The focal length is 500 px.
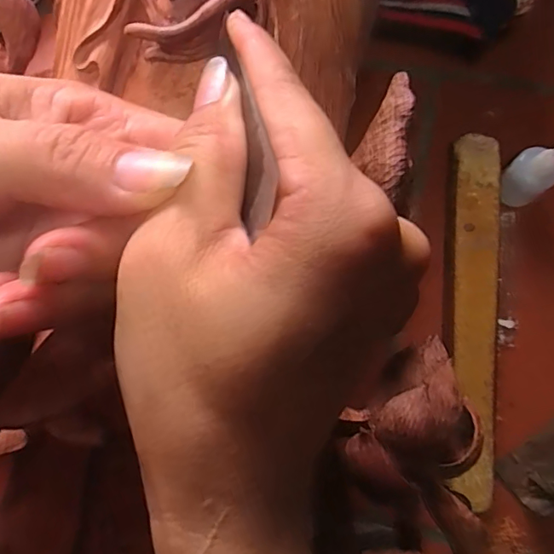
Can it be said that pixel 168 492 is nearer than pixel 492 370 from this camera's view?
Yes

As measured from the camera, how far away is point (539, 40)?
445 millimetres

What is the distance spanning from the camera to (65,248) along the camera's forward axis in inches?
4.44

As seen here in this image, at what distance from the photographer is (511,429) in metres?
0.400

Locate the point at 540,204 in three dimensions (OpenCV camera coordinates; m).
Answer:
(0.232, -0.064, 0.437)

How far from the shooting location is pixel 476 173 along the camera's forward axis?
16.59 inches

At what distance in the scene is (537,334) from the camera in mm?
427

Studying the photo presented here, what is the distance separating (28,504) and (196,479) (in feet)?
0.472

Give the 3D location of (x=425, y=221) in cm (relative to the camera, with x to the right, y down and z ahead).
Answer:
(13.0, -4.9, 43.3)

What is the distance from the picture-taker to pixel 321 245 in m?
0.099

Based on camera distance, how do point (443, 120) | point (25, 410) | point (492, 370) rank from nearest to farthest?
1. point (25, 410)
2. point (492, 370)
3. point (443, 120)

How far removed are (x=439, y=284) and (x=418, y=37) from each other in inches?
9.31

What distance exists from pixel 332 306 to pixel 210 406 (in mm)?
32

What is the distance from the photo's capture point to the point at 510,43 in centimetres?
45.5

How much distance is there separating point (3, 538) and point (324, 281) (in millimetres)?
191

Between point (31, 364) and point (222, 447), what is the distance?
0.115 meters

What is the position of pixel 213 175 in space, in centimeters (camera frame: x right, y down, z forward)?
(-1.5, -2.4, 11.5)

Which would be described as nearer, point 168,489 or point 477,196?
point 168,489

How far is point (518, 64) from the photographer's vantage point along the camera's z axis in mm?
454

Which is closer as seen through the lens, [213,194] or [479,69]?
[213,194]

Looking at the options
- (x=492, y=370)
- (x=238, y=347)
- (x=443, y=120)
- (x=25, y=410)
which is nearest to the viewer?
(x=238, y=347)

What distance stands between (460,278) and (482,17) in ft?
0.676

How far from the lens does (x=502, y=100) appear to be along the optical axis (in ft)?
1.485
